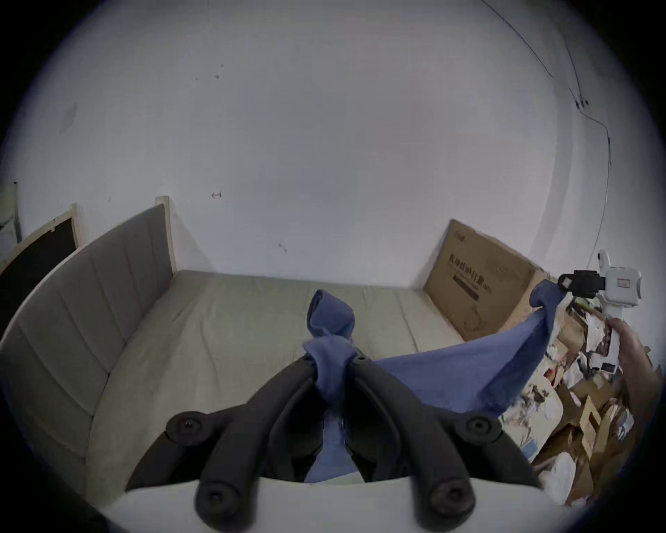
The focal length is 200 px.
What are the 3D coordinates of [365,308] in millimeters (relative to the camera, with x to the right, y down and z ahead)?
(153, 195, 918)

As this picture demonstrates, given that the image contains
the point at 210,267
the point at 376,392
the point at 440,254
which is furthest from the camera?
the point at 440,254

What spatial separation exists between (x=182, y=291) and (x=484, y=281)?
1.410 m

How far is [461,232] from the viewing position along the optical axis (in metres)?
0.959

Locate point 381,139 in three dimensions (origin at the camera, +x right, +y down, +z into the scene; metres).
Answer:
(0.215, -0.574, 0.748)

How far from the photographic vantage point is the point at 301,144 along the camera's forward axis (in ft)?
2.322

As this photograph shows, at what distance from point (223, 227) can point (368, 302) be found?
0.784 meters

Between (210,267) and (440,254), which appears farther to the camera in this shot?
(440,254)

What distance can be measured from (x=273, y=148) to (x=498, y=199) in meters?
1.438

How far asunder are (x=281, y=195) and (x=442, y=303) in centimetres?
105.1

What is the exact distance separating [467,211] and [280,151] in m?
1.102

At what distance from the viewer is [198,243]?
2.678 feet

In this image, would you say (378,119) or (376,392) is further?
(378,119)

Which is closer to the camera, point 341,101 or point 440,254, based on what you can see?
point 341,101

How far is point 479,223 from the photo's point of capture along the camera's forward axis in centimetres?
108.0

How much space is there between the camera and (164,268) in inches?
27.47

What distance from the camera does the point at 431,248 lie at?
3.615 feet

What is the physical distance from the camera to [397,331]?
31.80 inches

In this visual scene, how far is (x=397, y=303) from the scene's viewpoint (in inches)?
39.58

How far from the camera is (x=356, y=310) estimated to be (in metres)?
0.892

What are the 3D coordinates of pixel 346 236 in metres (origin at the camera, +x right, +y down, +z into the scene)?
(0.062, -0.153, 0.956)

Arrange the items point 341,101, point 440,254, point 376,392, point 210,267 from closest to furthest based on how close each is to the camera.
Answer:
1. point 376,392
2. point 341,101
3. point 210,267
4. point 440,254

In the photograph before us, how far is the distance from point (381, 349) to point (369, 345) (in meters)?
0.052
